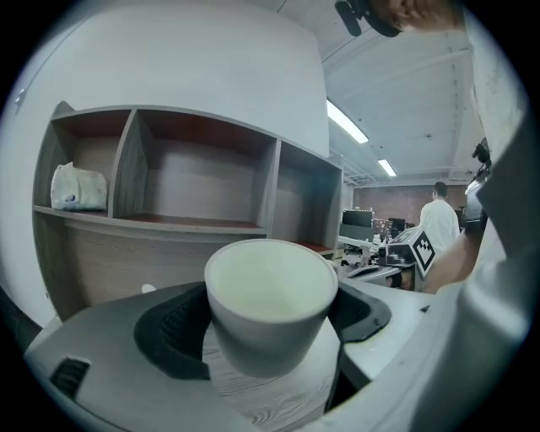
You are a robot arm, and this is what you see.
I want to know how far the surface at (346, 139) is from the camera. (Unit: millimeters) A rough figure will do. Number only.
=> 2419
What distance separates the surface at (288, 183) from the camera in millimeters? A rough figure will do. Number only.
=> 443
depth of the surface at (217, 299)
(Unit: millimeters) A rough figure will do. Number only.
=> 56
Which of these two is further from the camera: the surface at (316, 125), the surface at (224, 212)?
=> surface at (316, 125)
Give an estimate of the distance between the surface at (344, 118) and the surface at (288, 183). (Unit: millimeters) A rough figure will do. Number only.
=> 1822
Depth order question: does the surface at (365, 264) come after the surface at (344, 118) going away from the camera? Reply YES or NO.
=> YES
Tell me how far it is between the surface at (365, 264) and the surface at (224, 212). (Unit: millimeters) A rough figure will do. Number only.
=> 3094
